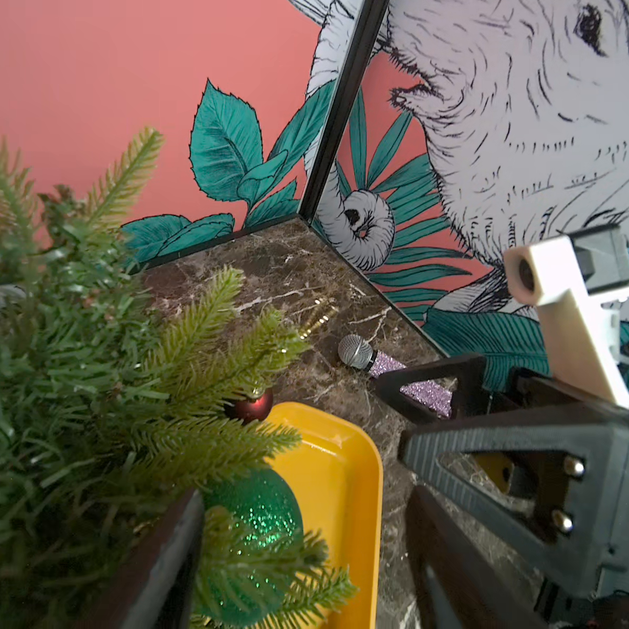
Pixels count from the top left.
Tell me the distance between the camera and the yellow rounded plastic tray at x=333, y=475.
47.4cm
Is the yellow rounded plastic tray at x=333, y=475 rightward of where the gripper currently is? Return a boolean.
True
